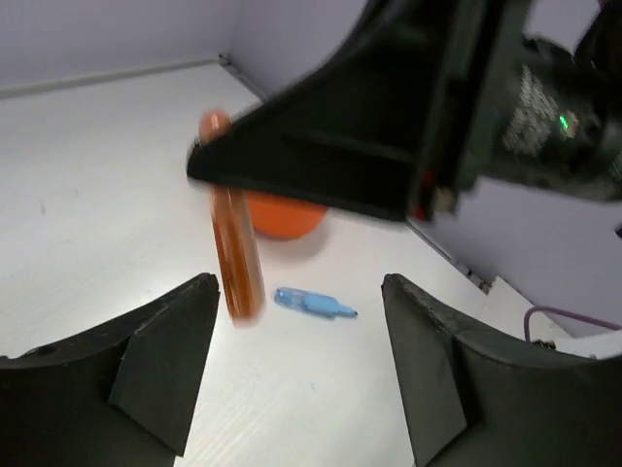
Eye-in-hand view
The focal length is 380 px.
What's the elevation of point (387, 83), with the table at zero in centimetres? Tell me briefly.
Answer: Its height is 35.0 centimetres.
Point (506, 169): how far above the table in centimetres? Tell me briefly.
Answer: Its height is 33.9 centimetres.
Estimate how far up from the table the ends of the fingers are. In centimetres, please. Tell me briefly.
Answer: The drop is 28.5 centimetres.
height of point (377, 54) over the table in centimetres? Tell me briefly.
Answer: It's 35.6 centimetres up.
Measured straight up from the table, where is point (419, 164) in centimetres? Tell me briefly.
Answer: Its height is 33.7 centimetres.
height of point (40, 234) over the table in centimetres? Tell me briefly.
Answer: Its height is 0.0 centimetres.
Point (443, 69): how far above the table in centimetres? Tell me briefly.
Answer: It's 36.4 centimetres up.
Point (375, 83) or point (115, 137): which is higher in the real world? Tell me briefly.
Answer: Point (375, 83) is higher.
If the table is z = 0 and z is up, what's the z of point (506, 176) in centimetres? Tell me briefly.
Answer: It's 33.5 centimetres up.
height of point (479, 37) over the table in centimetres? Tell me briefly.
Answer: It's 37.5 centimetres up.
